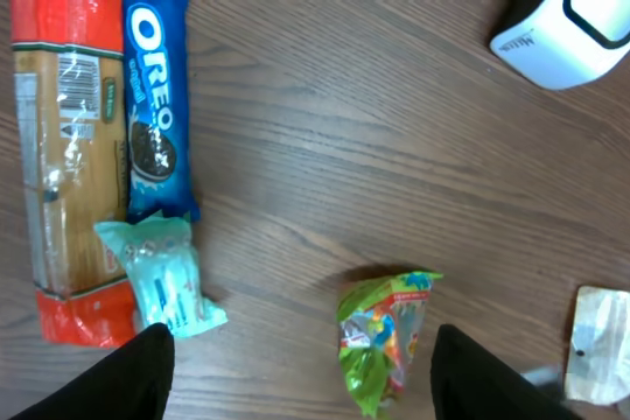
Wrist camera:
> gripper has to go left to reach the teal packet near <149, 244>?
Yep.
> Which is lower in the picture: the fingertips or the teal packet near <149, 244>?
The fingertips.
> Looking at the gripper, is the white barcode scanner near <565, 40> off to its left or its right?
Right.
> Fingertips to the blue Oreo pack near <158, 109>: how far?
About 24.6cm.
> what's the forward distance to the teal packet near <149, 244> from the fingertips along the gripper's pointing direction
About 18.5cm.
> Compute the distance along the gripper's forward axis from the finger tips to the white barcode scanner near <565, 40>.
About 26.6cm.
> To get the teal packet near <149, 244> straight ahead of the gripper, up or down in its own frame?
Down.
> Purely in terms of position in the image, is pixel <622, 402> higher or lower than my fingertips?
Lower.
